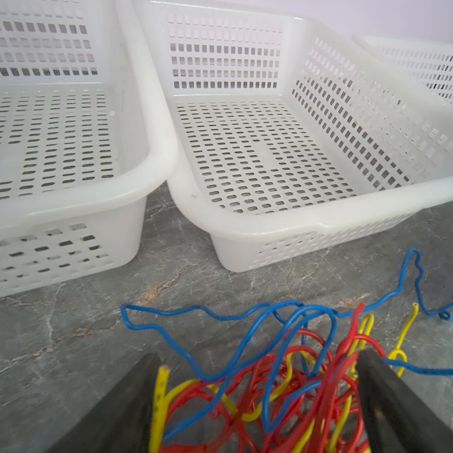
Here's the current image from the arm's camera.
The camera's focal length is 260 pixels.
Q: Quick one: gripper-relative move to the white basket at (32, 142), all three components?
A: Left: 0.221 m, up: 0.041 m and forward: 0.205 m
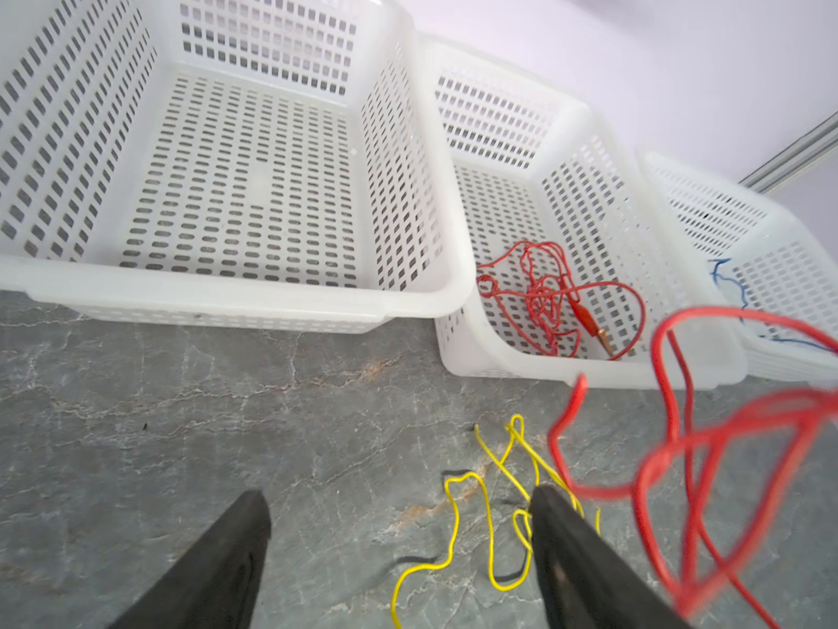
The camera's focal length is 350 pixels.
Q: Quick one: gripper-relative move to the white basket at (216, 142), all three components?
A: Left: 0.156 m, up: 0.071 m and forward: 0.293 m
